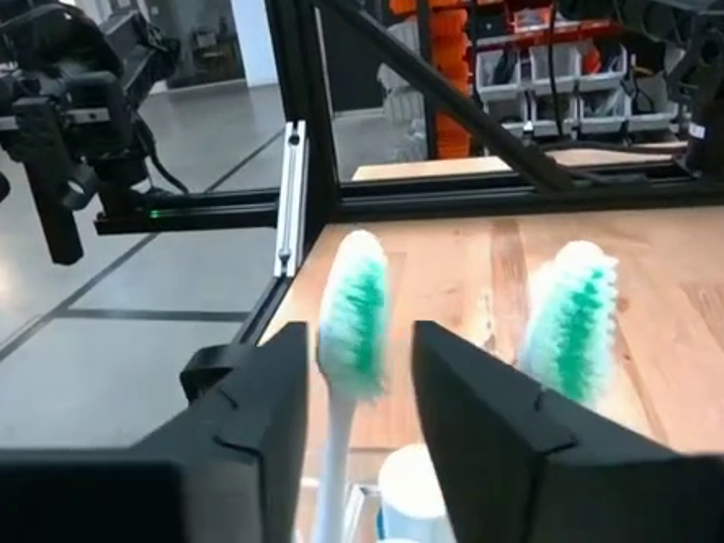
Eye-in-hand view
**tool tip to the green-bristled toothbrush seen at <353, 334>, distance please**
The distance separating the green-bristled toothbrush seen at <353, 334> from the fingertips is 0.8 centimeters.

